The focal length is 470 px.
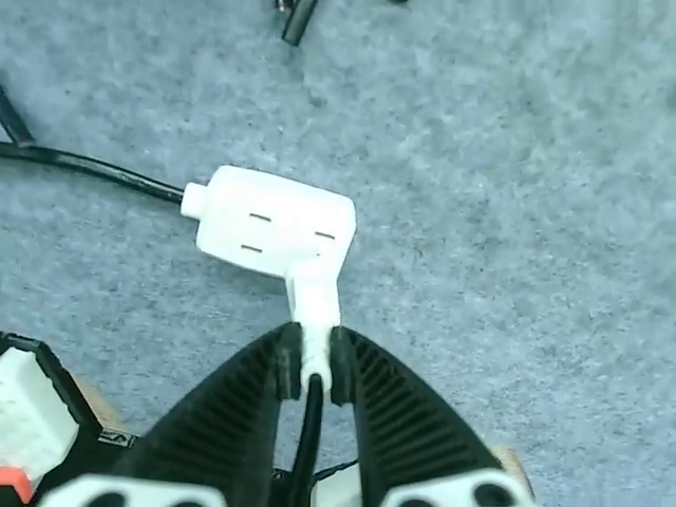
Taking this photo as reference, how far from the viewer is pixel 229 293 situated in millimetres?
189

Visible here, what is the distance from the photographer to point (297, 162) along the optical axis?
0.530ft

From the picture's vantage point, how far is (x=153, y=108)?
0.151 metres

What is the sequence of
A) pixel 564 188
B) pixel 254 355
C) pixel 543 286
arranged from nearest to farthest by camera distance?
pixel 254 355
pixel 564 188
pixel 543 286

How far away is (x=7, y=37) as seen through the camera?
139 mm

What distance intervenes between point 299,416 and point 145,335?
7.9 cm

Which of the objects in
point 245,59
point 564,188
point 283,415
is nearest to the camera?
point 245,59

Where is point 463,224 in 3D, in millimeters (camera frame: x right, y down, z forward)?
(42, -11, 175)

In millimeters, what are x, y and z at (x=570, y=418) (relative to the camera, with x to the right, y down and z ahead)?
(108, 80, 233)

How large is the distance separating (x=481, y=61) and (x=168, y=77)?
96mm

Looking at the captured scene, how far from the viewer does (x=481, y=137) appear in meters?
0.158

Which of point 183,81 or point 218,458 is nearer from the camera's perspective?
point 218,458

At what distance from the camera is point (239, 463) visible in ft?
0.272

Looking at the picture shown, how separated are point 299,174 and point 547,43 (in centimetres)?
8.7

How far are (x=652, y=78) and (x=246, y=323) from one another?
168 millimetres

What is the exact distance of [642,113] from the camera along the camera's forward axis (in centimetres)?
15.5

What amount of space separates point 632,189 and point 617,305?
5.3 centimetres

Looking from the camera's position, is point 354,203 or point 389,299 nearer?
point 354,203

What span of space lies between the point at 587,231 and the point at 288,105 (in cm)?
11.7

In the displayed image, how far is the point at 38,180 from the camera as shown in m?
0.163

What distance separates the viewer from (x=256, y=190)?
150mm

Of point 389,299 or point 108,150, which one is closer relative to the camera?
point 108,150

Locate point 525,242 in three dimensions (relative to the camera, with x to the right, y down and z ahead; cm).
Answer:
(6.6, -0.4, 17.9)
